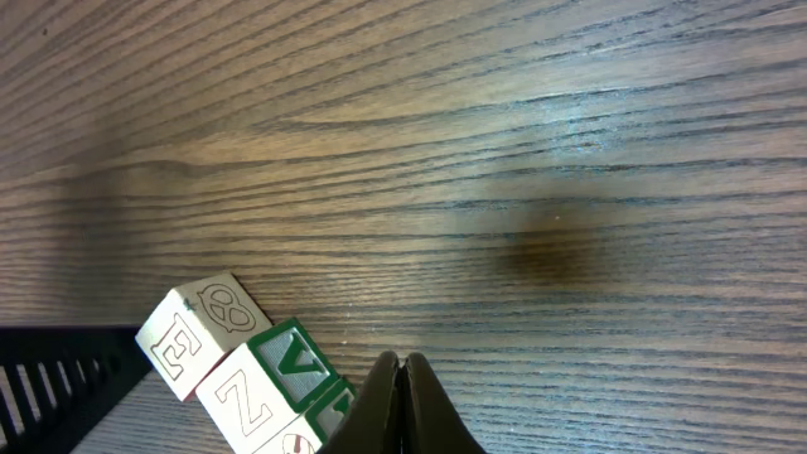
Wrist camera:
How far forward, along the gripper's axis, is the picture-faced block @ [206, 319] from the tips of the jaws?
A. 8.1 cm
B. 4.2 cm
B. 4.2 cm
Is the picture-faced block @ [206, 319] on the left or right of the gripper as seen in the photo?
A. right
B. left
B. left
